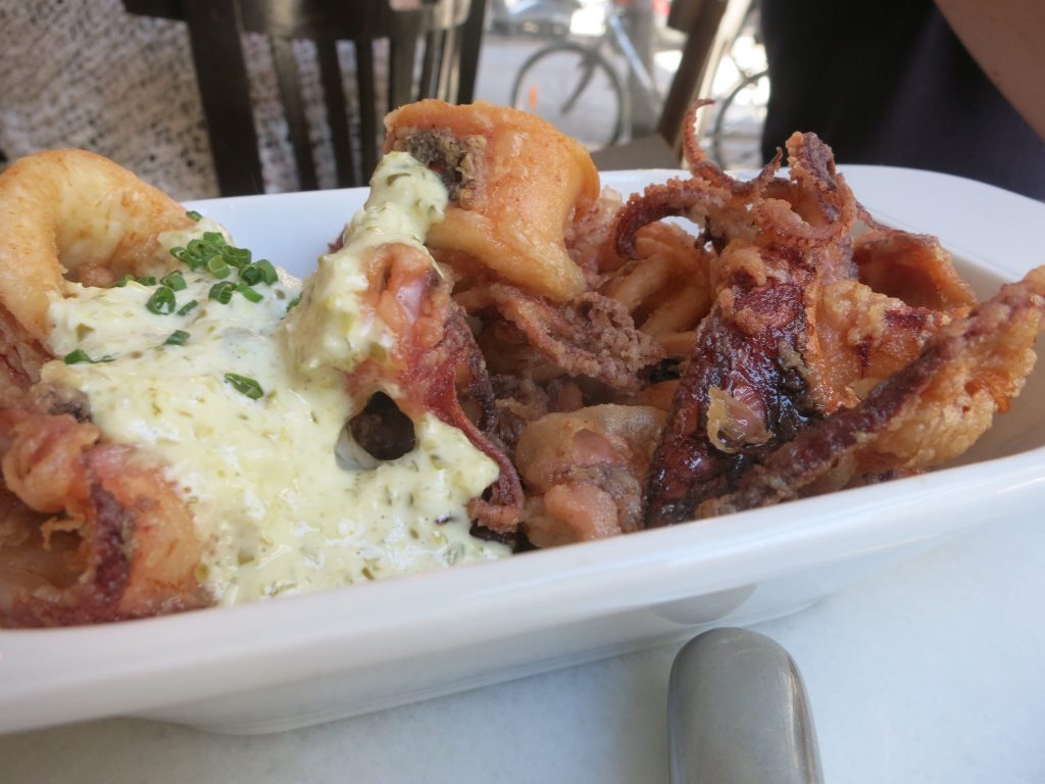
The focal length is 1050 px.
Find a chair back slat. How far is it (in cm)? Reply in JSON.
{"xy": [294, 110], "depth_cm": 102.1}
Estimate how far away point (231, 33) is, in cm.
94.1
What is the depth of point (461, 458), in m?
0.56
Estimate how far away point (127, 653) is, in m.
0.46
